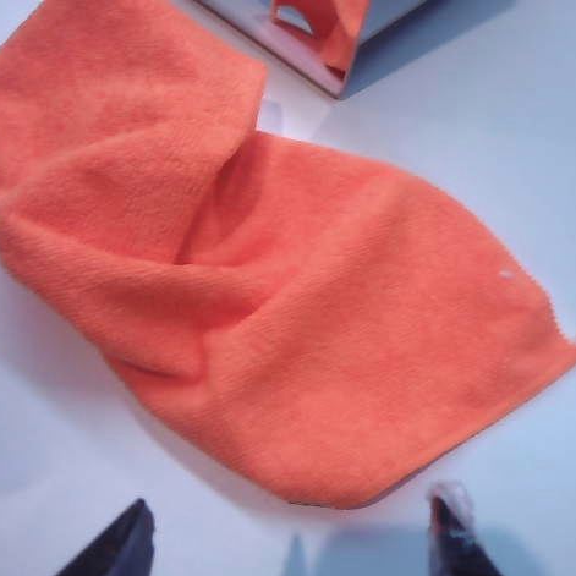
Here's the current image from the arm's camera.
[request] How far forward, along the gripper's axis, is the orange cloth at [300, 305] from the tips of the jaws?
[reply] Roughly 119 millimeters.
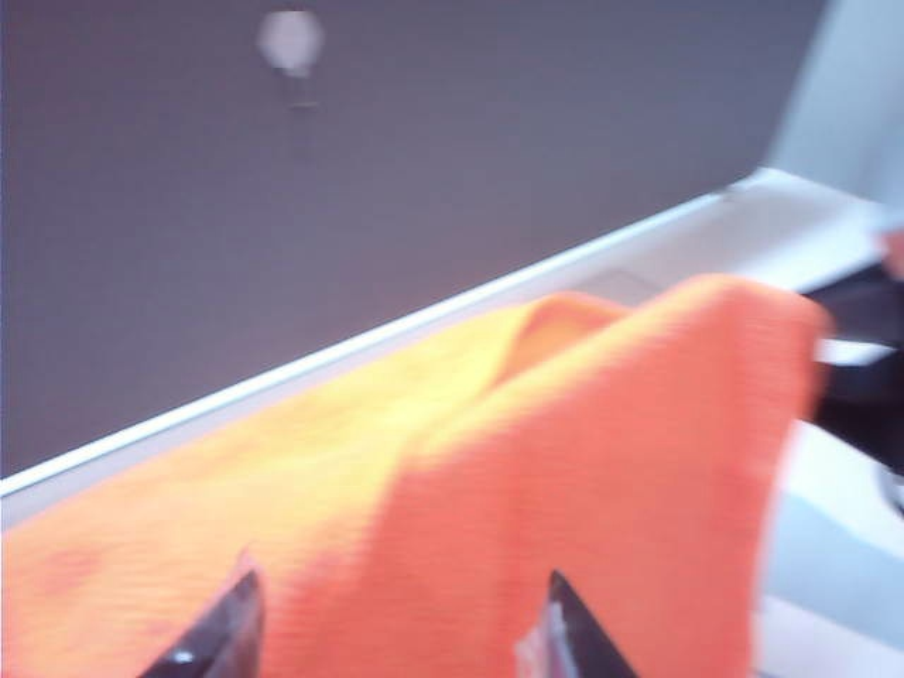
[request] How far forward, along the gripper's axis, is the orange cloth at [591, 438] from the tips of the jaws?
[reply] Roughly 84 millimeters.
